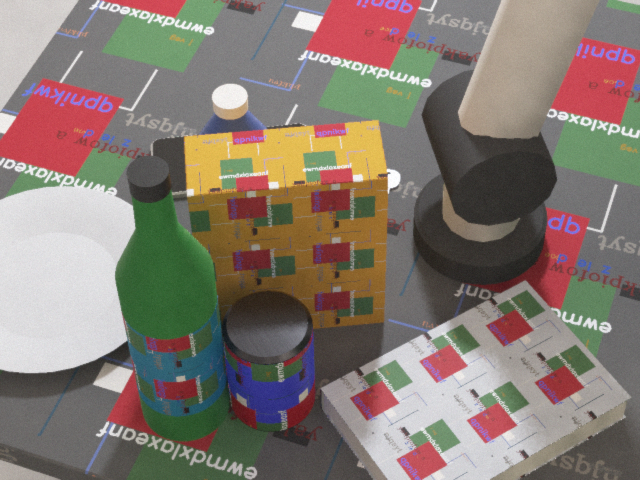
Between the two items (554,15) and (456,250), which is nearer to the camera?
(554,15)

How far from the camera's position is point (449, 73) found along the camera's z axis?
1.49 metres

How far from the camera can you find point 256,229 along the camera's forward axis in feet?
3.84

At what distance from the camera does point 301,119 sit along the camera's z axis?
4.770 ft

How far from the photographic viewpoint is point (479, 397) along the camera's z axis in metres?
1.20

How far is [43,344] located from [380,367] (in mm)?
303

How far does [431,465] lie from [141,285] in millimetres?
286

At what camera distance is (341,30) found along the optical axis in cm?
153.7

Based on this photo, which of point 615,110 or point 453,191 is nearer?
point 453,191

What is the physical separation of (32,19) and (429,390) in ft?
5.75

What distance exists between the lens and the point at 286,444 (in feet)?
3.98

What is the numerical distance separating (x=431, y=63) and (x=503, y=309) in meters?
0.35

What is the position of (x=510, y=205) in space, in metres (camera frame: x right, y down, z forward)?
(0.166, -0.030, 1.245)

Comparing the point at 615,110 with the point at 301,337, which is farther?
the point at 615,110

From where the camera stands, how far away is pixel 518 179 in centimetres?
122.0

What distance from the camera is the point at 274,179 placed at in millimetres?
1141

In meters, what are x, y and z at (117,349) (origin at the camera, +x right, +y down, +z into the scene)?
(-0.181, 0.098, 1.277)

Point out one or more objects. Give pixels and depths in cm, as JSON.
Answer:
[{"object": "book", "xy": [476, 396], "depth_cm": 120.2}, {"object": "box", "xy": [294, 216], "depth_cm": 116.3}]
